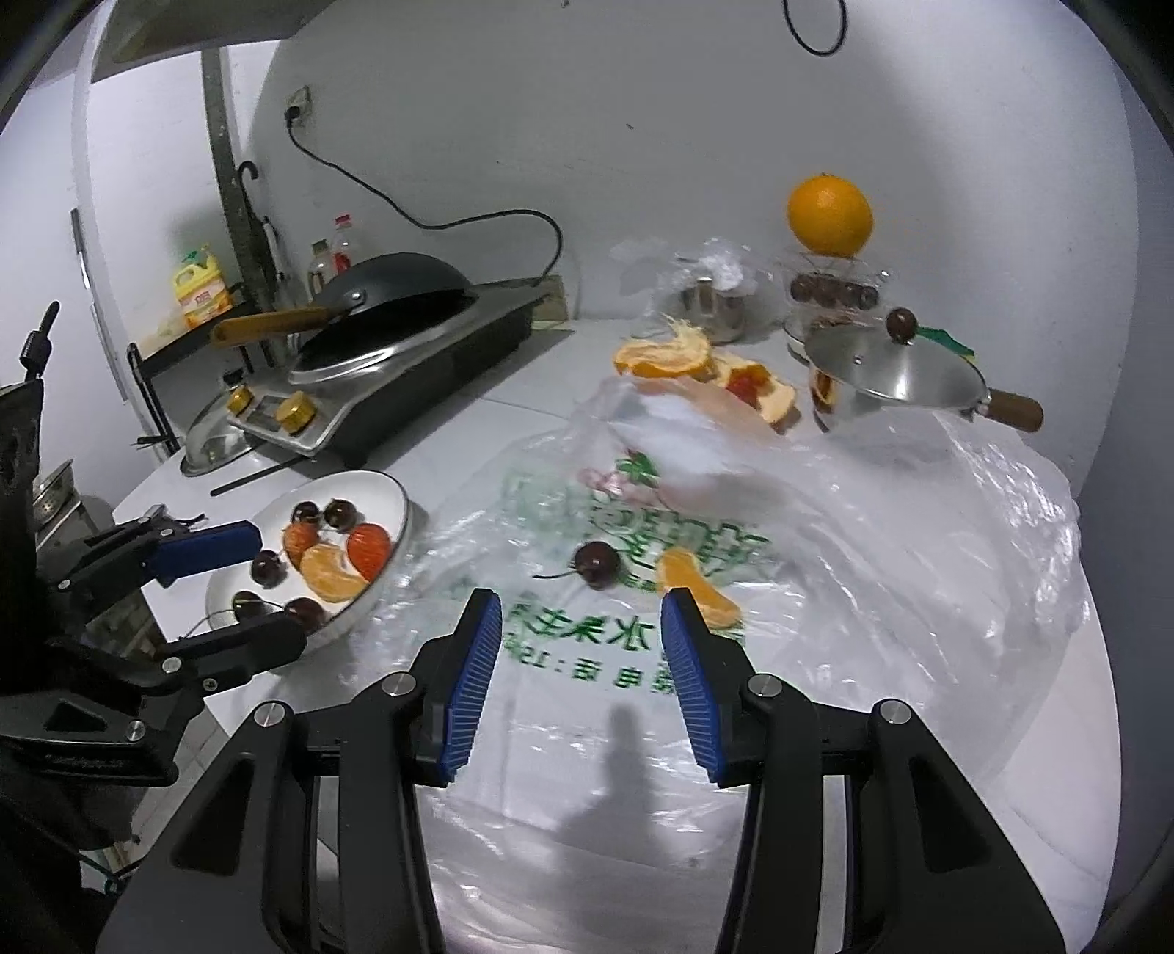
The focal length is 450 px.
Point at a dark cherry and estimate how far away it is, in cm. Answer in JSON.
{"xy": [596, 563], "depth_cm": 25.3}
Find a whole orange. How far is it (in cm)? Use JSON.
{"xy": [829, 215], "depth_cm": 34.0}
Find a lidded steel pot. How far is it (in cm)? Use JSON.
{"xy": [891, 378], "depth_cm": 28.6}
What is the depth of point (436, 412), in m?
0.49
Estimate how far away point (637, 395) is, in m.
0.23
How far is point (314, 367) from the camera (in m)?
0.45
